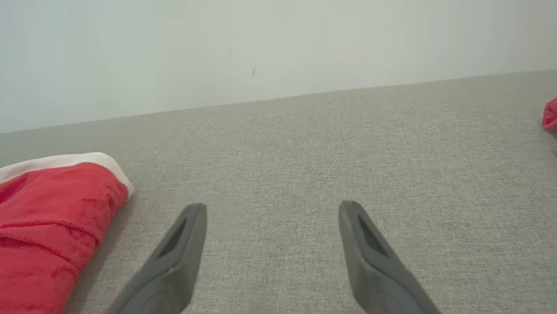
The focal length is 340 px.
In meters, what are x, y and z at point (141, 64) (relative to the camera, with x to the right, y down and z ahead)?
(-0.242, -0.162, 0.620)

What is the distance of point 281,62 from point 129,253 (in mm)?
451

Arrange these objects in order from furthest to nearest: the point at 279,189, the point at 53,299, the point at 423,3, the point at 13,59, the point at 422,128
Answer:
the point at 13,59 > the point at 423,3 > the point at 422,128 > the point at 279,189 > the point at 53,299

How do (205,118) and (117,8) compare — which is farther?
(117,8)

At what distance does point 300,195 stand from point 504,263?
13.0cm

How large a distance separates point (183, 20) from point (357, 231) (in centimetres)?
57.4

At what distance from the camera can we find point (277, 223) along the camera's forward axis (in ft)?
0.713

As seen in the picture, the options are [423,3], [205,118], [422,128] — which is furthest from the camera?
[423,3]

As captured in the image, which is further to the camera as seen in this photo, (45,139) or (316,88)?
(316,88)

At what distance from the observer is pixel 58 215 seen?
19.7 cm

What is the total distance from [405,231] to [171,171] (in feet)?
0.663

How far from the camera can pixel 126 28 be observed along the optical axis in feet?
1.956

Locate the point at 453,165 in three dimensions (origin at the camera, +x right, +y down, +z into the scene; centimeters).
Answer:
(12.9, 0.6, 24.5)

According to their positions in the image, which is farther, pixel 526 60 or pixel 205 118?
pixel 526 60

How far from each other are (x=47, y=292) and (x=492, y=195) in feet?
0.884

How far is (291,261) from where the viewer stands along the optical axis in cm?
18.9

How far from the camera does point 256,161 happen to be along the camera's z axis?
0.947 ft

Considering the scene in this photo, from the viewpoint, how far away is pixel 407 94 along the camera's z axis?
0.384m

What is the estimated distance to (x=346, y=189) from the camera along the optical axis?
9.35 inches

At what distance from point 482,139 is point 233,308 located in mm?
234

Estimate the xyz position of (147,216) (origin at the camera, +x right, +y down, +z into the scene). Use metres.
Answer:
(-0.097, 0.044, 0.244)

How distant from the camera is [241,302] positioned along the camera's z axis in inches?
6.76

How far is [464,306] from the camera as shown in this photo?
0.152m
